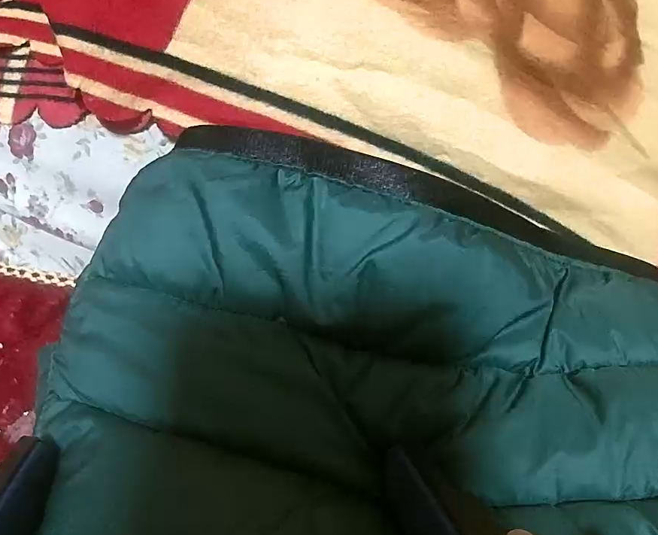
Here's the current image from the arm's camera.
The spot at pixel (x=214, y=25): less than 0.1 meters from camera? Answer yes or no.
No.
Looking at this photo, is the spot at pixel (x=222, y=355) or the spot at pixel (x=37, y=149) farther from where the picture was taken?
spot at pixel (x=37, y=149)
Please compute the straight-line distance between the spot at pixel (x=153, y=364) and the spot at pixel (x=214, y=25). Give it in meters. Number only.
0.162
how far away is the spot at pixel (x=135, y=334) from the camera in this shot
Give it in meters. Number only.
0.109
Next, the distance between the spot at pixel (x=222, y=355) and the spot at pixel (x=135, y=334). Give it in meters. Number only.
0.023
Please compute the straight-line distance between the spot at pixel (x=494, y=324) and the spot at pixel (x=447, y=338). Give it in meters. Number only.
0.015
Depth of the spot at pixel (x=494, y=324) from the viewer? Give it in meters. Number only.
0.128
